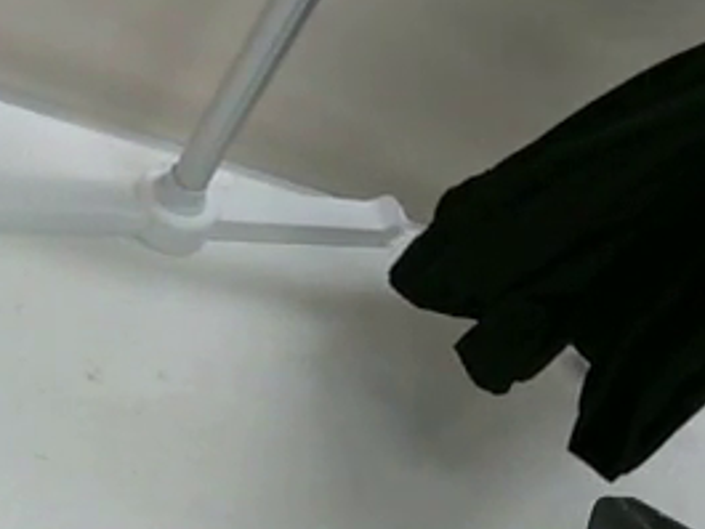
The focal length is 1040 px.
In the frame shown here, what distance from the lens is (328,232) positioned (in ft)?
2.483

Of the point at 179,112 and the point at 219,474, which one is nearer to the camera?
the point at 219,474

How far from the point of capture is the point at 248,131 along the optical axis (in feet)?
2.567

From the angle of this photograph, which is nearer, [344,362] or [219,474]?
[219,474]

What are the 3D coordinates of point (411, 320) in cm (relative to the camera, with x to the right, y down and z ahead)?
(4.2, 4.2, 75.7)

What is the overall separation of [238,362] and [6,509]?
0.183 m

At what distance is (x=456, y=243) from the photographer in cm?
58.1

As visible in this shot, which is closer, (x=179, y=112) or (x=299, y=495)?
(x=299, y=495)

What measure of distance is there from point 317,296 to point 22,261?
203 mm

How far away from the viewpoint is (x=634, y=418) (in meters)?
0.535

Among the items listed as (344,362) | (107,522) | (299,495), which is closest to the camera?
(107,522)

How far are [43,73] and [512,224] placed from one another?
359 mm

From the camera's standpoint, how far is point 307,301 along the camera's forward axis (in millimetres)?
718

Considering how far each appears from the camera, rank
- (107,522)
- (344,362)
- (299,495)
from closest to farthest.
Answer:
(107,522) < (299,495) < (344,362)

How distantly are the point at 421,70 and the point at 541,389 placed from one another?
24.7 cm

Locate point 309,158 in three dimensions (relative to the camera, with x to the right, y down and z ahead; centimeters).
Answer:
(-3.2, -7.8, 80.5)

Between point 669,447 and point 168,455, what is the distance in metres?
0.416

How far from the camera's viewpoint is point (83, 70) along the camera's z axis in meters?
0.735

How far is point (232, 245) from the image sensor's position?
2.359ft

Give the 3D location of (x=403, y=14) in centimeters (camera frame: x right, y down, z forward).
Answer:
(3.4, -16.3, 72.1)

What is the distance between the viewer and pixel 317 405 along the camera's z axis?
0.659 metres

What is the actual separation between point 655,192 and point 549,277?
74mm

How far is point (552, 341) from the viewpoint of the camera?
57.9 cm
